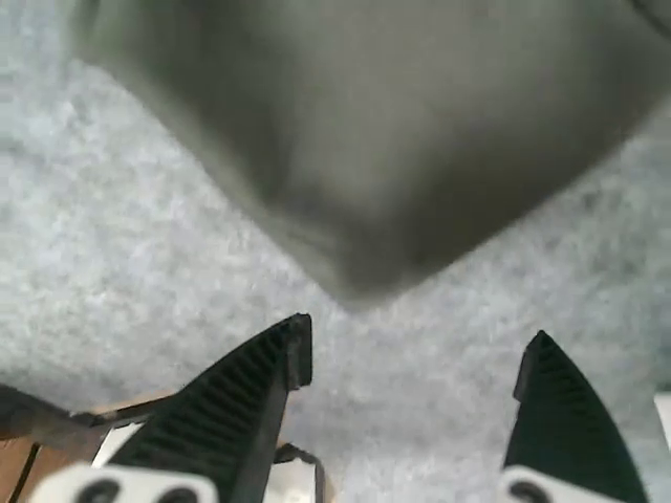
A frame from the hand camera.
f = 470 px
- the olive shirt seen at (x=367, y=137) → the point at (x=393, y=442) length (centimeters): 13.6
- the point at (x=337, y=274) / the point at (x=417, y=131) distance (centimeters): 5.2
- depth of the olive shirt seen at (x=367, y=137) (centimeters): 11.8
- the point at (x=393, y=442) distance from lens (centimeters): 19.9
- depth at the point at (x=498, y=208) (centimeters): 12.6
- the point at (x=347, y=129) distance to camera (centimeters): 11.8
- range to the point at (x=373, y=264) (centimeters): 14.3
